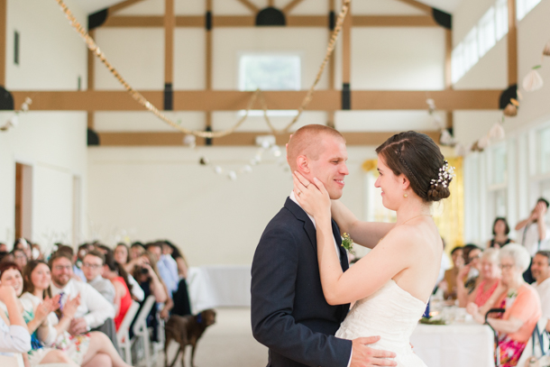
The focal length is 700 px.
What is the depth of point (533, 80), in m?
5.977
